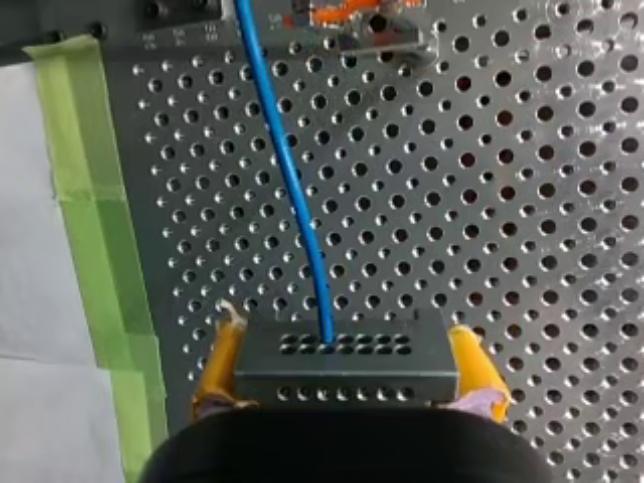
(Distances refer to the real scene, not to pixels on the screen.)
Pixel x=176, y=421 and pixel x=133, y=113 are 21 cm apart.
Pixel x=83, y=347 and pixel x=61, y=457 are 10 cm apart.
Pixel x=222, y=188 and pixel x=162, y=393 are 16 cm apart.
The z-distance from the camera to pixel x=83, y=347 is 43 cm.
The image puts pixel x=133, y=113 at a depth of 38 cm.
Of pixel x=222, y=188 and pixel x=61, y=457, the lower depth value goes to pixel x=222, y=188.
